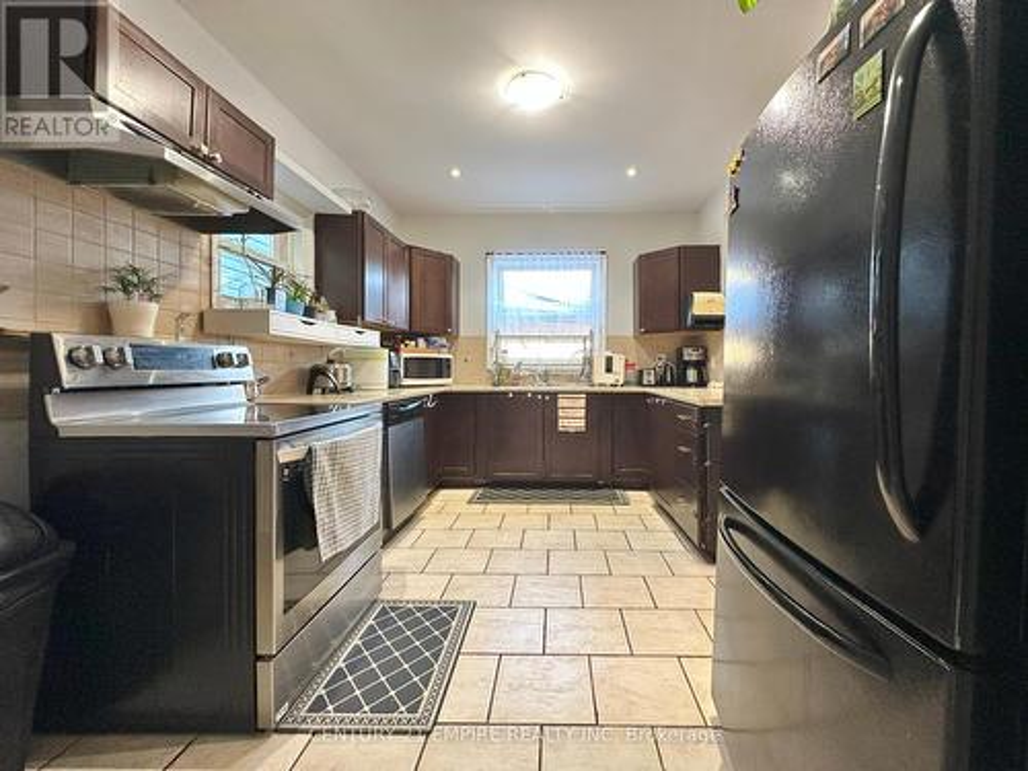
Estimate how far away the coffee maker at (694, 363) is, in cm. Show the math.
Edges: (693, 345), (693, 386)
Physical size: about 36.7 cm
Apparent size = 386 - 345 = 41 px
Focal length: about 560 px
Depth = focal length * physical size / apparent size = 560 * 36.7 / 41 = 501.3 cm
